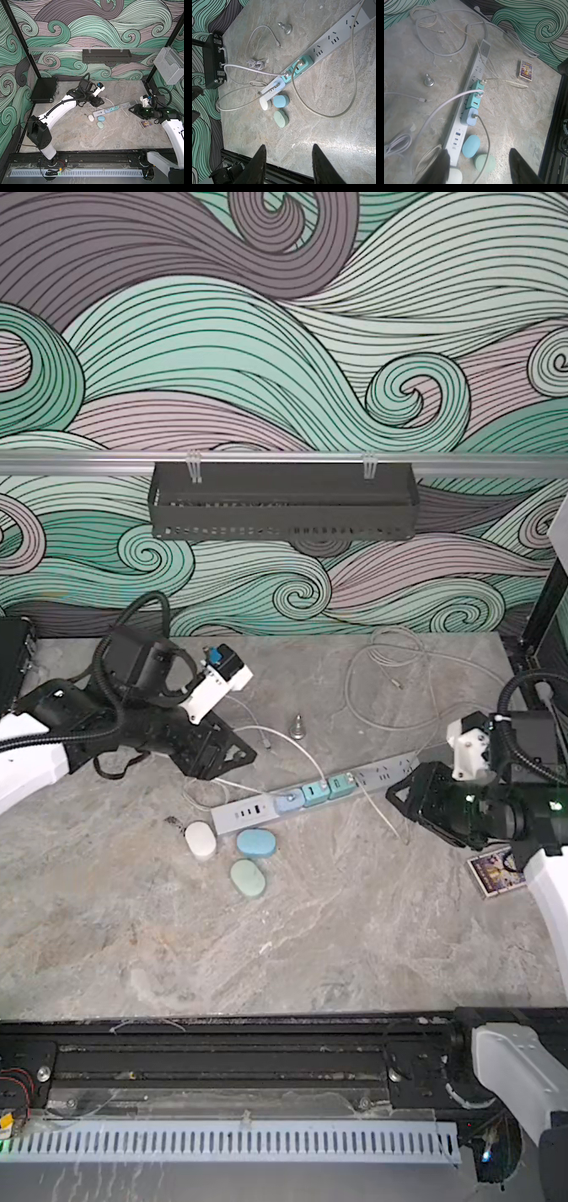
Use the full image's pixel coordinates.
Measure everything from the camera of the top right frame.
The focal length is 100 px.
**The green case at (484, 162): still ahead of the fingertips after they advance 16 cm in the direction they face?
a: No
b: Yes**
a

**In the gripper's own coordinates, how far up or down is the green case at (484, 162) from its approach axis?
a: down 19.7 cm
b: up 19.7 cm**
a

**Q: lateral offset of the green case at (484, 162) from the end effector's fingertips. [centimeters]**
Right 1.7 cm

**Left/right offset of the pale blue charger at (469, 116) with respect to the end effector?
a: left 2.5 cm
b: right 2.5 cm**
a

